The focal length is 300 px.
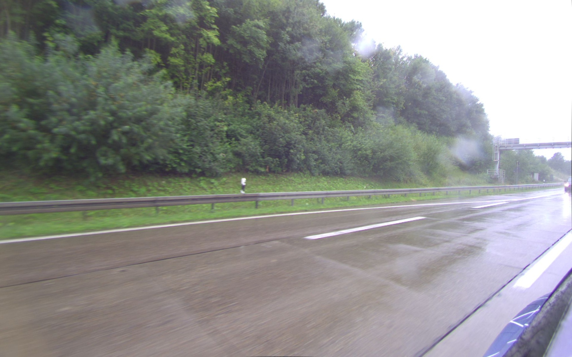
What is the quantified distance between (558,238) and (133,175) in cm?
1491

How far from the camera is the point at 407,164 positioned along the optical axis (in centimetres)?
2893

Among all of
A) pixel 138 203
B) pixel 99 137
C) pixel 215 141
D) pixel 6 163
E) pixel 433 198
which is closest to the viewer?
pixel 138 203

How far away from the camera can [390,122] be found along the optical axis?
42.2 m

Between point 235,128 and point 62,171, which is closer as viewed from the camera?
point 62,171

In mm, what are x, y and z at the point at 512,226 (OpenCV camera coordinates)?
(6904, 1490, 8850)

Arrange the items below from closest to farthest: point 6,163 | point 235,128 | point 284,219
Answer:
point 284,219 → point 6,163 → point 235,128

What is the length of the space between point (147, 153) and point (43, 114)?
386 centimetres

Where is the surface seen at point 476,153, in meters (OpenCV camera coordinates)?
(31.56, -3.33, 48.06)

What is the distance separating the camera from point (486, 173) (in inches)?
1719

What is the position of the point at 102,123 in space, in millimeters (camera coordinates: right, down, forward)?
(-6725, -1873, 11036)

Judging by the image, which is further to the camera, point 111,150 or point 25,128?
point 111,150

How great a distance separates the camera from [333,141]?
2263cm

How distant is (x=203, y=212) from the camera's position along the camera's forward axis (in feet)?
34.0

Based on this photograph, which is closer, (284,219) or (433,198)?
(284,219)

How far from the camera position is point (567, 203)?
17.4m

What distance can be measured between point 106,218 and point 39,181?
15.3 feet

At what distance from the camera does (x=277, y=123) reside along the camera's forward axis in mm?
18229

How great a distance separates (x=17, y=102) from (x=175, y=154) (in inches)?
235

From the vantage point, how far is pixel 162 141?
13.9 meters

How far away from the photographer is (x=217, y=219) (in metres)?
9.90

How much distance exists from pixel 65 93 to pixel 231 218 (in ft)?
21.6

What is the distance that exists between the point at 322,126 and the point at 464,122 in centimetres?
5978
